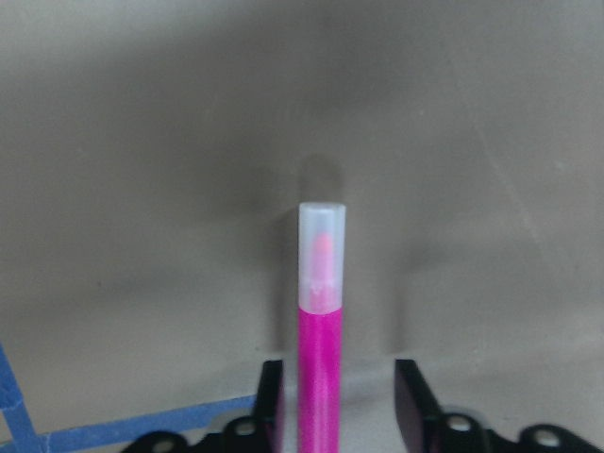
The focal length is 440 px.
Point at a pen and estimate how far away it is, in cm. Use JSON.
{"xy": [322, 219], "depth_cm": 14.9}
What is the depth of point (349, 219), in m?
0.156
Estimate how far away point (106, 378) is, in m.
0.170
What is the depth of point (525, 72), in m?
0.144
